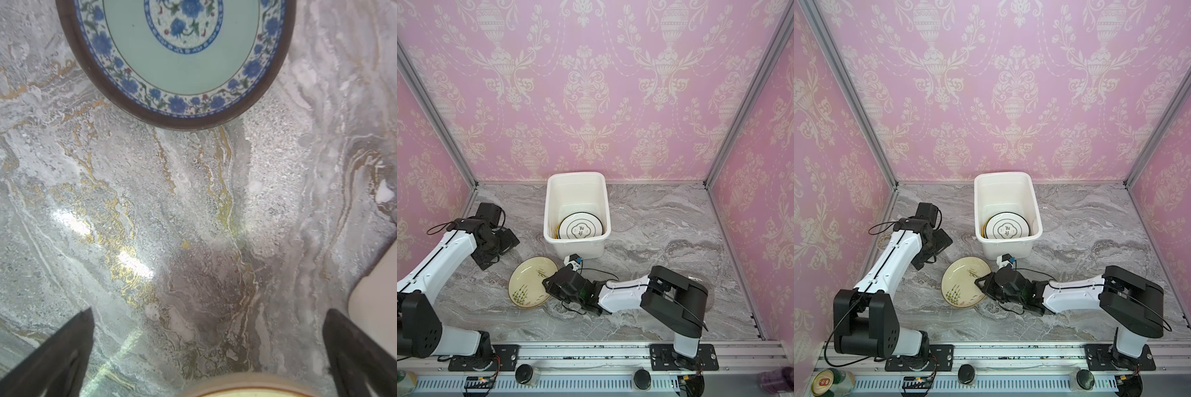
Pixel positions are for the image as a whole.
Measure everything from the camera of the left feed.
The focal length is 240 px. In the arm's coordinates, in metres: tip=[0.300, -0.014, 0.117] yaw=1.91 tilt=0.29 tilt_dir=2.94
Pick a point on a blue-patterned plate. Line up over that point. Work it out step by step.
Blue-patterned plate: pixel (176, 46)
Where the gripper would land: (185, 223)
Gap right in the image ≈ -0.004 m
Gap up in the image ≈ 0.126 m
Image right, in the arm's axes = (cos(yaw), sin(yaw)) = (cos(1.91), sin(1.91)) = (-0.333, 0.943)
Image up, in the arm's axes = (-sin(yaw), cos(yaw)) = (-0.943, -0.333)
Move = gap right × image right + gap up × image up = -0.004 × (-0.333, 0.943) + 0.126 × (-0.943, -0.333) = (-0.117, -0.046) m
Goal = tip + move = (0.300, -0.014) + (-0.117, -0.046) = (0.183, -0.060) m
Length of the move = √((-0.117)² + (-0.046)²) = 0.126 m
Lined up to begin with (within 0.02 m)? 0.126 ≥ 0.02, so no
